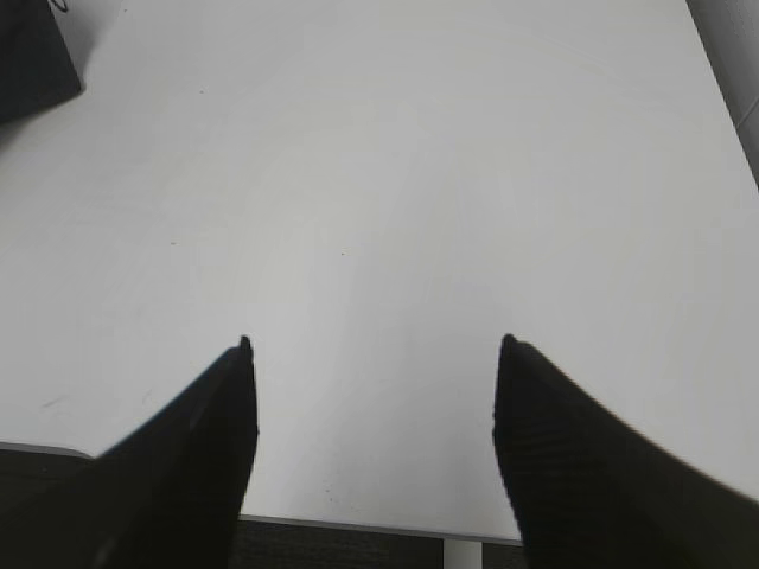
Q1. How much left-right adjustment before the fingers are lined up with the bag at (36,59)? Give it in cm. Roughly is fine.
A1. The sideways correction needed to align the end effector with the bag at (36,59) is 24 centimeters to the left.

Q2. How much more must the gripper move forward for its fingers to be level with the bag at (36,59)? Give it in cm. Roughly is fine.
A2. For the fingertips to be even with the bag at (36,59), the arm must advance 36 centimeters.

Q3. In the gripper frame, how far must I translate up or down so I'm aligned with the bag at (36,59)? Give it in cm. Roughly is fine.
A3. In the gripper frame, the vertical correction needed to align with the bag at (36,59) is 3 centimeters up.

